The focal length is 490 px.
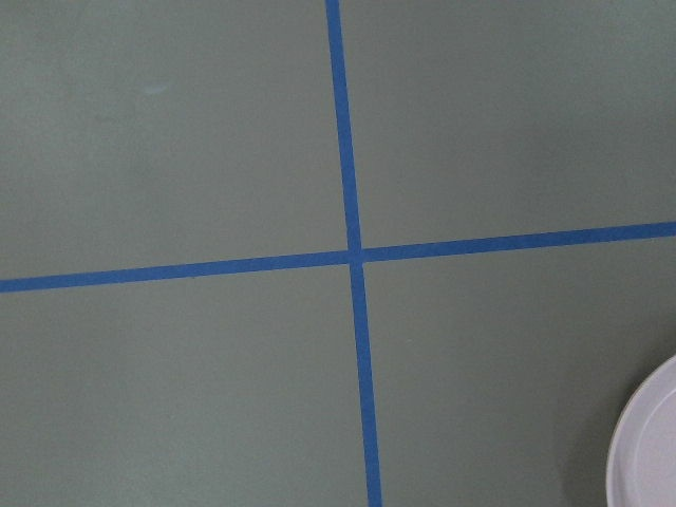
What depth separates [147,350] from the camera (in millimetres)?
369

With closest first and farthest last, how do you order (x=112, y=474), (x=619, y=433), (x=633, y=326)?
1. (x=619, y=433)
2. (x=633, y=326)
3. (x=112, y=474)

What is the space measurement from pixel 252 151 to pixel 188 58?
0.088 meters

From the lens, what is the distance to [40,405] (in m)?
0.375

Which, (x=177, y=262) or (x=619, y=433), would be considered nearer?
(x=619, y=433)

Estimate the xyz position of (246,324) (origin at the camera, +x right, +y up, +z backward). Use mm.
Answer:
(-68, -51, -363)

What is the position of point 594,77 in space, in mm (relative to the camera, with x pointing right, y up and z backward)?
(182, 127, -348)

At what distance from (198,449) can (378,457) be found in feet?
0.438

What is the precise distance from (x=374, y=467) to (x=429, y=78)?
0.285m

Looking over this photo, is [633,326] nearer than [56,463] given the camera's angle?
Yes

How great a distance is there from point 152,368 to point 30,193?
6.57 inches

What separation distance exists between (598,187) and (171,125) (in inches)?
12.43

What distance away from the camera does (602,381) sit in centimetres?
34.1

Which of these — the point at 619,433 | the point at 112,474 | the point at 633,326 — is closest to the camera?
the point at 619,433

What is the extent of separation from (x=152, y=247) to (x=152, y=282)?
0.087 feet

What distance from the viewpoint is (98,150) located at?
0.377m

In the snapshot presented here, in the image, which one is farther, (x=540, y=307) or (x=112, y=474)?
(x=112, y=474)

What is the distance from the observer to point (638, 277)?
0.341 meters

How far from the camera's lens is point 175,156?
1.220 feet

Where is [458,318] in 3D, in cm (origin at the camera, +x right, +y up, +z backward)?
(8.7, -4.5, -35.1)

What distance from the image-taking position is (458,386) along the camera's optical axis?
13.76 inches

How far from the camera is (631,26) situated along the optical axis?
1.138 feet

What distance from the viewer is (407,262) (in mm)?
355
